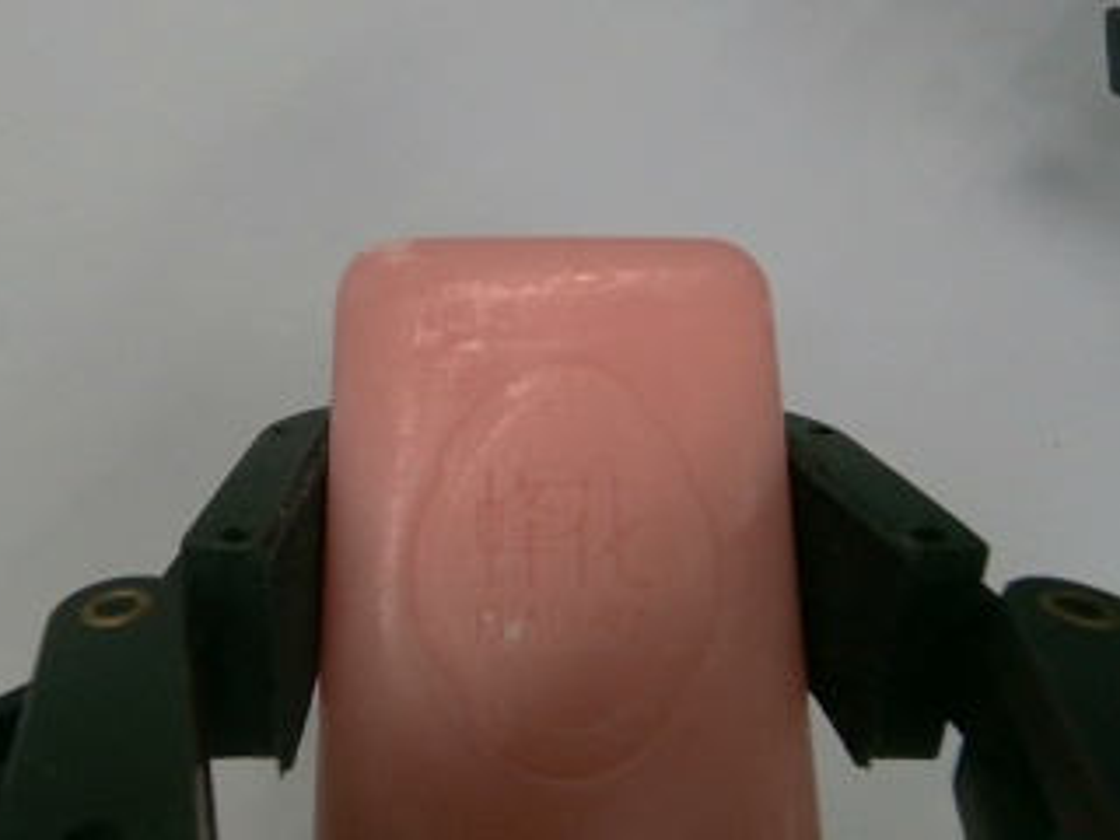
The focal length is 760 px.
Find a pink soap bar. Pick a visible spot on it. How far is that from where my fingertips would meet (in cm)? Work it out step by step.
Where the fingertips would meet: pixel (527, 470), depth ≈ 11.4 cm
Pink soap bar: pixel (561, 691), depth ≈ 7.6 cm
Ahead = object depth − fingertip depth = 7.6 − 11.4 = -3.8 cm
Right of the fingertips ≈ 0.0 cm
Down from the fingertips ≈ 2.0 cm
Total distance = √(ahead² + right² + down²) = √((-3.8)² + 0.0² + 2.0²) = 4.3 cm
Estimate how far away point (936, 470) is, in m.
0.172
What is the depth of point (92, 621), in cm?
6.3
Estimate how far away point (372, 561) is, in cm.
7.9
